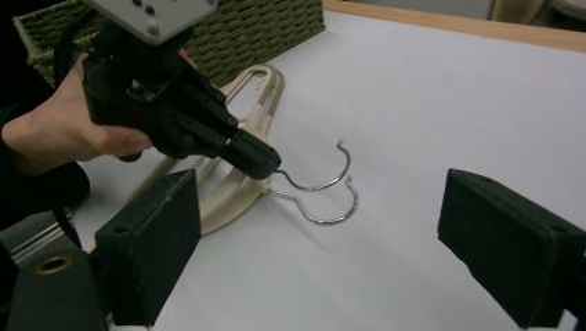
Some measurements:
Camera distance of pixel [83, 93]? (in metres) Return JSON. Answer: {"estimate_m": 0.21}
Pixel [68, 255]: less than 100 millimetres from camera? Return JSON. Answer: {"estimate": true}
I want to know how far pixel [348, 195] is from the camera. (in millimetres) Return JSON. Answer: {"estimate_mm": 249}
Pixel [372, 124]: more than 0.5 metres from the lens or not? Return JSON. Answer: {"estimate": false}
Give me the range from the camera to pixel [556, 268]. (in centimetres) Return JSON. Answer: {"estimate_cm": 6}
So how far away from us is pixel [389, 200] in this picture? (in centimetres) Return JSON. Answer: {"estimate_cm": 24}
